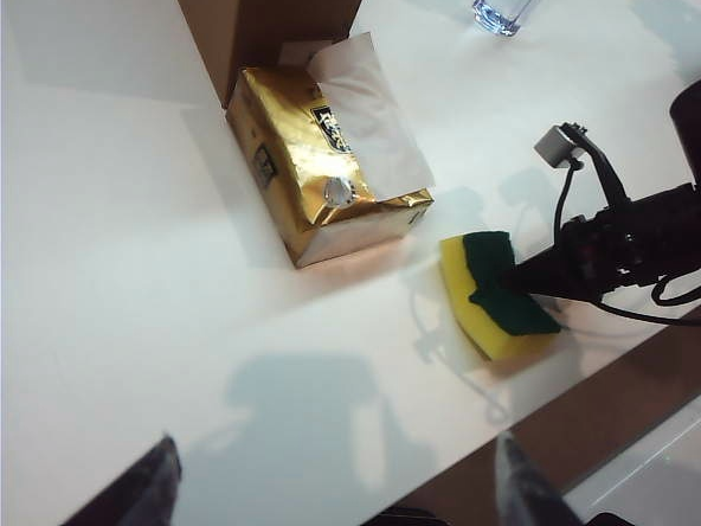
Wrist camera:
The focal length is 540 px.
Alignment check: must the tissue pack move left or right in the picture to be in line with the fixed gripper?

Right.

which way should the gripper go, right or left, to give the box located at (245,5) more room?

Right.

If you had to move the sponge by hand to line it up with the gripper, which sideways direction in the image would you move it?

Left.

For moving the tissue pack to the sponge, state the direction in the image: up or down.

Down.

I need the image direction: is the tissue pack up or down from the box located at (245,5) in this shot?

Down.

